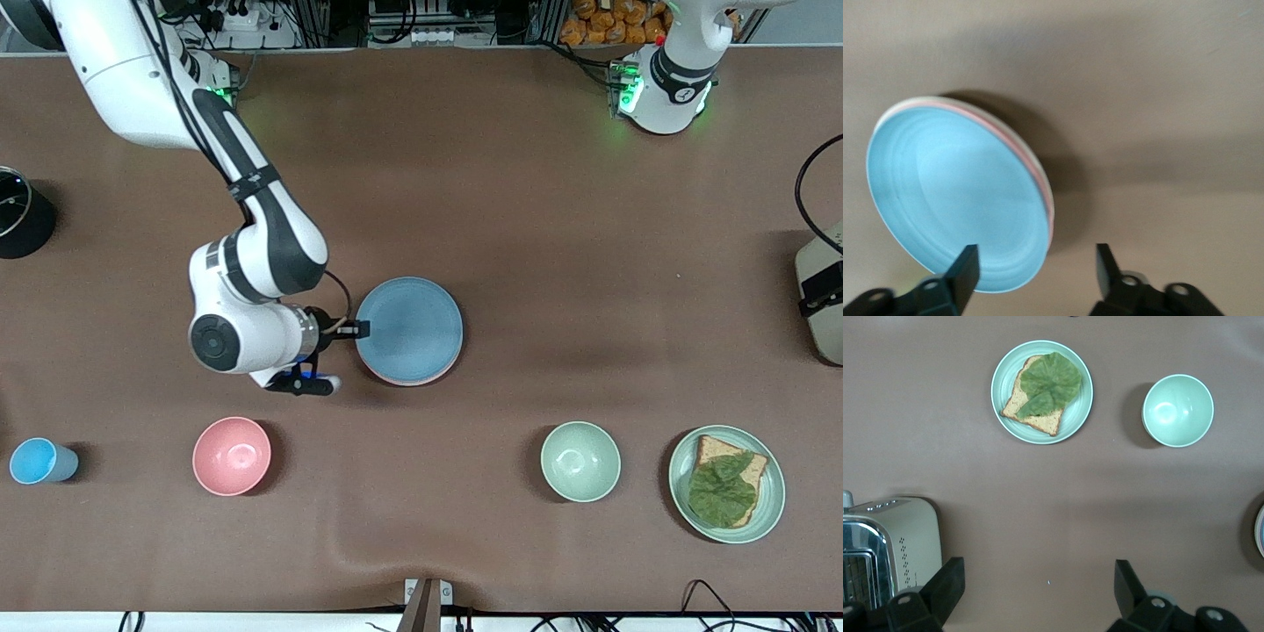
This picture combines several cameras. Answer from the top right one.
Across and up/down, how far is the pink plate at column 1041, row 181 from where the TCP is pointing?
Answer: Approximately 0.1 cm to the right and 3.7 cm up.
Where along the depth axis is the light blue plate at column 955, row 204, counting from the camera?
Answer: Approximately 26.5 cm.
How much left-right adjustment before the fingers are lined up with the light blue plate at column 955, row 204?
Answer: Roughly 9.2 cm to the left.
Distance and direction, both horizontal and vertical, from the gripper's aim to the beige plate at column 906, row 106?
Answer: 10.9 cm to the left and 9.7 cm up, roughly.
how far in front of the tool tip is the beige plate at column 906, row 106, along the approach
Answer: About 5.2 cm.
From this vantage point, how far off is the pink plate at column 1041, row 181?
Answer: Around 20.6 cm.
